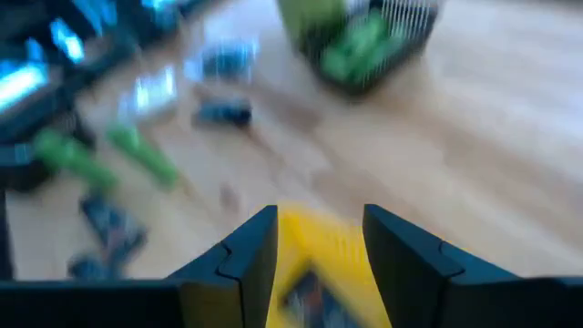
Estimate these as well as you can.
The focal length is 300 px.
Would you say the point at x=148, y=25 is behind the point at x=332, y=108, depth-wise, from the camera's view? Answer yes or no.

yes

I'm trying to figure out if the point at x=337, y=275 or the point at x=105, y=80 is closer to the camera. Which?

the point at x=337, y=275

How far is the point at x=513, y=115 from me, looking through this camera (m)? Roughly is fine.

~0.30 m

If I'm looking through this camera, how far away is the point at x=462, y=75 (m)? Roughly is fine.

~0.35 m

